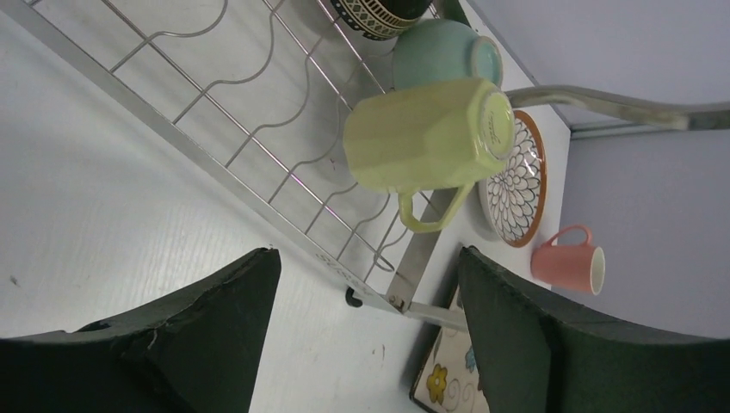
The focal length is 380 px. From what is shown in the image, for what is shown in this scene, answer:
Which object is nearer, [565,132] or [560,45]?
[560,45]

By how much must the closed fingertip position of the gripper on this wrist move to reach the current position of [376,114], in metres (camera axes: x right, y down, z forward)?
(0.006, -0.091, 0.134)

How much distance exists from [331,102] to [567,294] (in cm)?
67.0

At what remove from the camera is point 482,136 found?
237 millimetres

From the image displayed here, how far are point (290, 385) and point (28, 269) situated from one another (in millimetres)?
208

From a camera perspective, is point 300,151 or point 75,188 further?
point 300,151

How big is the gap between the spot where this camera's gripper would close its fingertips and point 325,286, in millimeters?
212

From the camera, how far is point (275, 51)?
1.013 feet

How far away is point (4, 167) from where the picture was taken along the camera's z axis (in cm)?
19.7

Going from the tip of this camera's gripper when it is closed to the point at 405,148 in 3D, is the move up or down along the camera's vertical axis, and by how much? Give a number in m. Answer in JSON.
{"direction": "up", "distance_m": 0.062}

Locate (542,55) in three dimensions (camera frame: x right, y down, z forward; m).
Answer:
(0.292, -0.263, 0.627)

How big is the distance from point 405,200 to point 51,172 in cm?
23.0

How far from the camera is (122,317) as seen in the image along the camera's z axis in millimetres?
81

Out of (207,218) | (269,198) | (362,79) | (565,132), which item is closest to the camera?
(207,218)

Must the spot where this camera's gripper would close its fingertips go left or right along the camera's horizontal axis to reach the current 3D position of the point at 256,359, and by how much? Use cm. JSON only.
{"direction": "left", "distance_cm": 3.7}

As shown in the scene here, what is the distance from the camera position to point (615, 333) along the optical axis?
0.07m

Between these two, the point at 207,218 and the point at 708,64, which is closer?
the point at 207,218

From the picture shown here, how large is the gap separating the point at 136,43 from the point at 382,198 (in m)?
0.25

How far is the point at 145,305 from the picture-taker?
88 mm

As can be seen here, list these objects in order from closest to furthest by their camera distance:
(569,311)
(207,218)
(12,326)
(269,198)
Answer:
(569,311) < (12,326) < (207,218) < (269,198)

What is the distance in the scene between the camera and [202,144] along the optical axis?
269mm

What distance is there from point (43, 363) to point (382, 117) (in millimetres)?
254

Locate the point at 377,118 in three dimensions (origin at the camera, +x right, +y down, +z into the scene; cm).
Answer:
(0.5, -6.9, 28.1)

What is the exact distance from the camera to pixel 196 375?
0.269 ft

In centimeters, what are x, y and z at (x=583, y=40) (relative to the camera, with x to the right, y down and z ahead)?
(33.0, -26.4, 57.2)

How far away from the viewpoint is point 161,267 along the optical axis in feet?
0.82

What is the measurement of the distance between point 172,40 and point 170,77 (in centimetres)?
2.6
